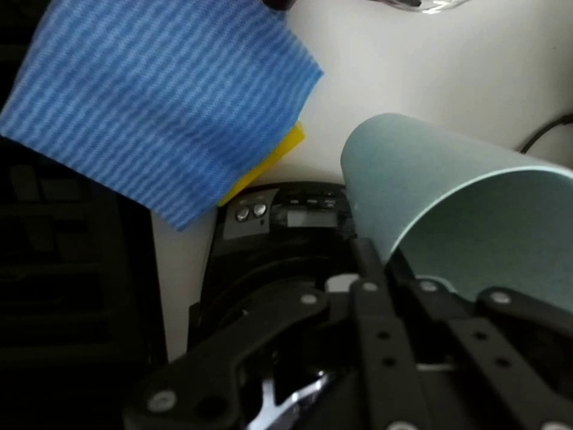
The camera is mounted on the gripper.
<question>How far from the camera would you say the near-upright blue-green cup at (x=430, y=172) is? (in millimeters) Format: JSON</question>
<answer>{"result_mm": 153}</answer>
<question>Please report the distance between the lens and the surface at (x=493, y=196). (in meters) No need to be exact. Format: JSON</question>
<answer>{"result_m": 0.20}</answer>
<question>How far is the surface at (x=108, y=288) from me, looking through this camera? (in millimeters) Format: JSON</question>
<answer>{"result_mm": 352}</answer>
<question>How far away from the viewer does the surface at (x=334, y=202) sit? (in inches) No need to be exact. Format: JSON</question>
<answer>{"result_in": 13}</answer>
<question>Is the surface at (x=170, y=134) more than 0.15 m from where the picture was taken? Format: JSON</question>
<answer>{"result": true}</answer>
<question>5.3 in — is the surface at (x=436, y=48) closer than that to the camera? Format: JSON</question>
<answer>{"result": false}</answer>
